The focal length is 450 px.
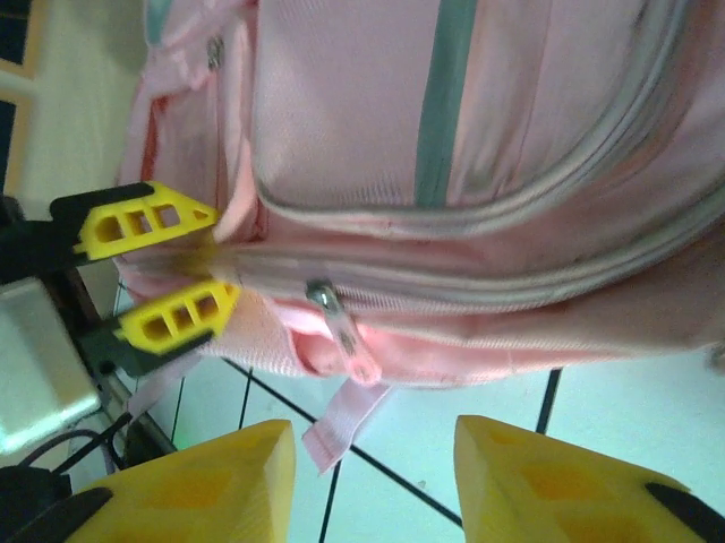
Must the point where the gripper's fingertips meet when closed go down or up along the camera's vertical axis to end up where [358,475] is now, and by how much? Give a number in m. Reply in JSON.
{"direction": "down", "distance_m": 0.070}

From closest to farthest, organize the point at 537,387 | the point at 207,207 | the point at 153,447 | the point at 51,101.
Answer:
1. the point at 537,387
2. the point at 207,207
3. the point at 153,447
4. the point at 51,101

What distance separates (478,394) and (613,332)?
9.2cm

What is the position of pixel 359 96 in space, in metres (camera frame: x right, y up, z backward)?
(-0.001, 0.058, -0.143)

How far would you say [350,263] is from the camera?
14.1 cm

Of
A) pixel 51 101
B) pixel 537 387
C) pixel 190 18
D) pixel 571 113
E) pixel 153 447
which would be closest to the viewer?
pixel 571 113

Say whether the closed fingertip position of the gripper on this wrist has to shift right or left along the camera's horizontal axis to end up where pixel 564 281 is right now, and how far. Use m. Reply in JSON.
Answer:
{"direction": "right", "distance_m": 0.045}

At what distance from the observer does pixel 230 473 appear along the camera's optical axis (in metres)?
0.069

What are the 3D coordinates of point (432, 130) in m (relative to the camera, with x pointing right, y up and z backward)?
(0.019, 0.039, -0.120)

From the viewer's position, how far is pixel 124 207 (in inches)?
7.19

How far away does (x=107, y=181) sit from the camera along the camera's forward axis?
56.1cm

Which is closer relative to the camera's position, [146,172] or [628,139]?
[628,139]

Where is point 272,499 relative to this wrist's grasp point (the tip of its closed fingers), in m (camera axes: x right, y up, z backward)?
(-0.017, -0.004, 0.018)

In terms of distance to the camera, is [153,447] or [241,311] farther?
[153,447]

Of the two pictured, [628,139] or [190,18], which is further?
[190,18]

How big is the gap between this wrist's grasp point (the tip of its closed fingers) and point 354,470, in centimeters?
15.8

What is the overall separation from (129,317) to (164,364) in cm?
2.5

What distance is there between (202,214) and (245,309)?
0.048 metres

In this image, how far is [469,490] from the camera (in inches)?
3.16

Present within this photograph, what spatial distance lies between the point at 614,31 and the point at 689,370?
107 mm

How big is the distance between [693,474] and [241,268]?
0.553ft

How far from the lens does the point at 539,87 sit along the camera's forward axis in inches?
4.08

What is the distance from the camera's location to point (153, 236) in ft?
0.618

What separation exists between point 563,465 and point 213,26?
0.774 feet

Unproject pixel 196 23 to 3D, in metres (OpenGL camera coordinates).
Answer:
(-0.086, 0.131, -0.229)

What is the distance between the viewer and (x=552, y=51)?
4.01 inches

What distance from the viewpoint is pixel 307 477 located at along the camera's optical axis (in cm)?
26.0
